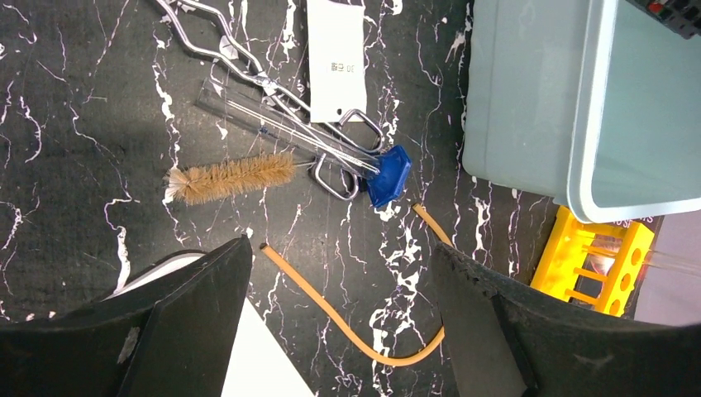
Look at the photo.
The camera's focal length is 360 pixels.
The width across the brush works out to 2.5 cm.
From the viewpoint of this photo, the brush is 24.5 cm away.
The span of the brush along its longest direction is 9.5 cm.
